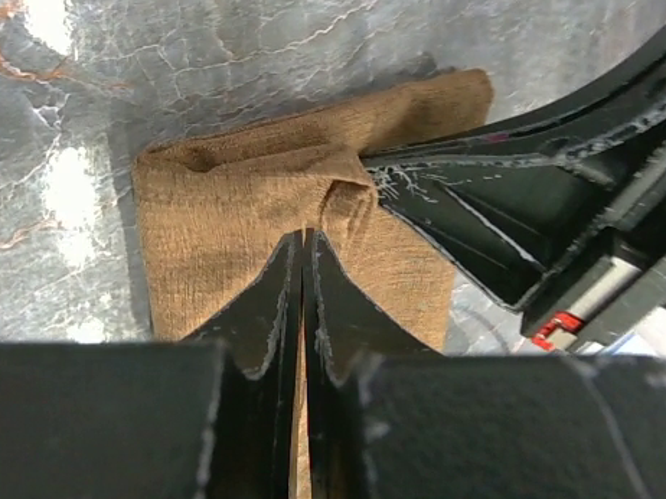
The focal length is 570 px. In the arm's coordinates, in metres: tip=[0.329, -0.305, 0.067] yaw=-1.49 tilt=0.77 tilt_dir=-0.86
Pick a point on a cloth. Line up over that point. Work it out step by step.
Cloth: at (219, 198)
Going straight down, the gripper lands at: (232, 196)
Error right in the image: about -0.003 m
Error up in the image: about 0.000 m
Image right, in the arm's axes = (cos(yaw), sin(yaw)) = (cos(-1.49), sin(-1.49)) = (0.081, -0.997)
Image up, in the arm's axes = (-sin(yaw), cos(yaw)) = (0.997, 0.081)
Move = error right * image right + error up * image up = -0.003 * (0.081, -0.997) + 0.000 * (0.997, 0.081) = (0.000, 0.003) m
Goal = tip + move = (0.329, -0.305) + (0.000, 0.003) = (0.329, -0.302) m
Distance to move = sqrt(0.000^2 + 0.003^2) = 0.003 m
Lined up before the move (within 0.02 m)? 0.003 < 0.02, so yes
